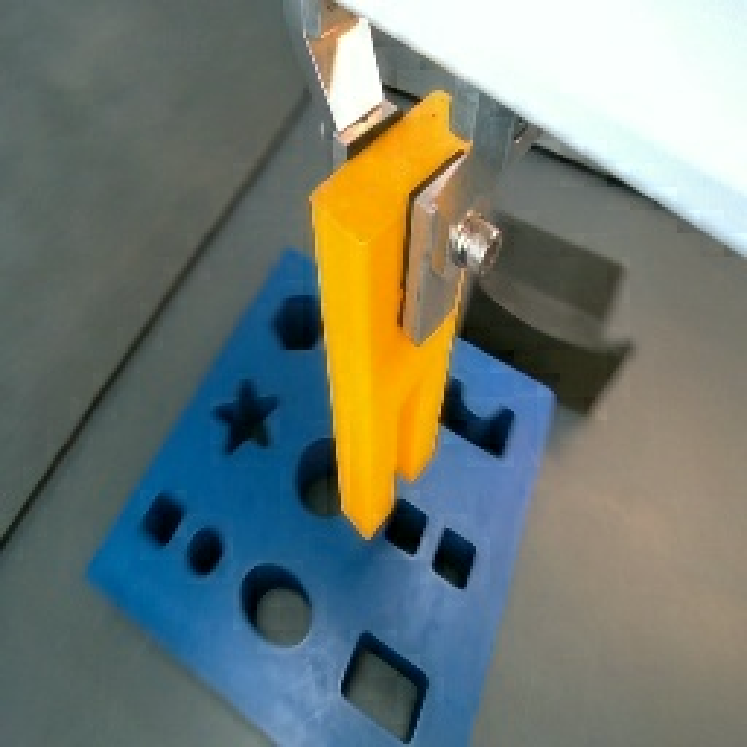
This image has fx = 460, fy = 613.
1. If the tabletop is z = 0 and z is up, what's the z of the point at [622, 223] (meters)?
0.000 m.
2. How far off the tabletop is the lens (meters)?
0.327 m.
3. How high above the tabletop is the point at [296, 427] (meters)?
0.048 m.
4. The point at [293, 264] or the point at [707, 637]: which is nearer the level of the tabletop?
The point at [707, 637].
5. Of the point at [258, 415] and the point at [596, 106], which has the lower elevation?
The point at [258, 415].
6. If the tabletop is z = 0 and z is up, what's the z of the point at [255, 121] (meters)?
0.029 m.
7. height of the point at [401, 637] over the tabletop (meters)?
0.049 m.
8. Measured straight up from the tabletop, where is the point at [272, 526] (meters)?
0.048 m.
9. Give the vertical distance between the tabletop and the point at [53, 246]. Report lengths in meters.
0.079 m.
